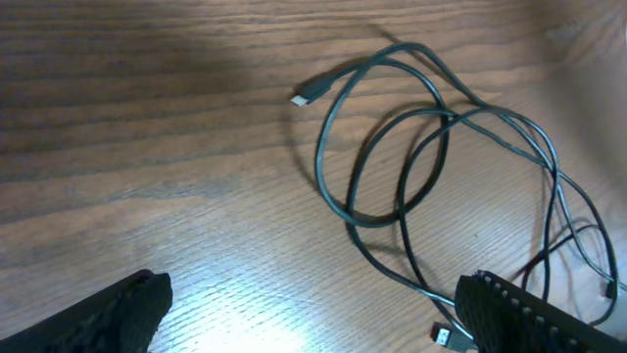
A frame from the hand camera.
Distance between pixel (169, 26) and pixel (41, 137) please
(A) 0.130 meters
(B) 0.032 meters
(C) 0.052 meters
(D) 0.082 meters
D
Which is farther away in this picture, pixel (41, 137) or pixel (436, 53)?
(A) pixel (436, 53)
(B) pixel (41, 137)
A
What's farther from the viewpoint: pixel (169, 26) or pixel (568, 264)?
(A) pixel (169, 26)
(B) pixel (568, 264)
B
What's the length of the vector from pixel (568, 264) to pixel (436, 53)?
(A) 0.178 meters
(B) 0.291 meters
B
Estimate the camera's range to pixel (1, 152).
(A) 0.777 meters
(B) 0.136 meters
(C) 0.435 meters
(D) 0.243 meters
B
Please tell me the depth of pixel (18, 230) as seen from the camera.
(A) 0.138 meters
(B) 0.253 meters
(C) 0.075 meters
A
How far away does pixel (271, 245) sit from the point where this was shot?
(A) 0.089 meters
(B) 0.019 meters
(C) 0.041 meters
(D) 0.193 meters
D
